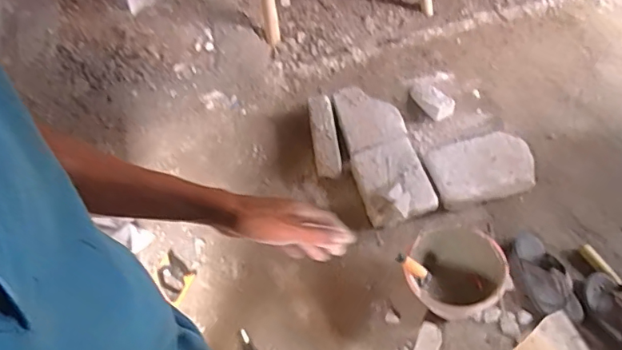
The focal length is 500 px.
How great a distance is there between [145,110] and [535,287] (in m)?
1.520

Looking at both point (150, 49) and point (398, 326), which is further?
point (150, 49)

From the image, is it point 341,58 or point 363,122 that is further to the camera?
point 341,58

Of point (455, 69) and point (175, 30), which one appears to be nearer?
point (455, 69)

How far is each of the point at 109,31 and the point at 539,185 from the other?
2027mm

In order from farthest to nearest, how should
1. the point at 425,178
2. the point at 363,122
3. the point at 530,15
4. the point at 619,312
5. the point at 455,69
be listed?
the point at 530,15 → the point at 455,69 → the point at 363,122 → the point at 425,178 → the point at 619,312

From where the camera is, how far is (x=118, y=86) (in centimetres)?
209.1

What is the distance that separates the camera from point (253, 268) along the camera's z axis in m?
1.524

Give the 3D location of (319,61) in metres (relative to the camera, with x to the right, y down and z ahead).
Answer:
(0.035, -0.472, 2.072)

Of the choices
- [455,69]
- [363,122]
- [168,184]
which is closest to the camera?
[168,184]

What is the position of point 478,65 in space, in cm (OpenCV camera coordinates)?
(65.6, -43.1, 194.8)

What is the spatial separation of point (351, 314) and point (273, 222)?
940 mm

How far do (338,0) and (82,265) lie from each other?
7.705 ft

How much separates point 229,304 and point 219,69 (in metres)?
1.047

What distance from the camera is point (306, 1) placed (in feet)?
8.052

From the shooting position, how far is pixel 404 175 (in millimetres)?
1580

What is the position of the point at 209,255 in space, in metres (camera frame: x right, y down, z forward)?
(-0.318, 0.253, 1.566)

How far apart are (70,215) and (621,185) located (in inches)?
68.46

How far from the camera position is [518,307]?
1366 mm

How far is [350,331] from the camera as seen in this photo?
54.25 inches

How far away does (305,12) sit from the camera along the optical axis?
2.414 m

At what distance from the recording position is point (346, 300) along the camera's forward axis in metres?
1.426

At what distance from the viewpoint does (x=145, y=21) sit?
239.8 centimetres
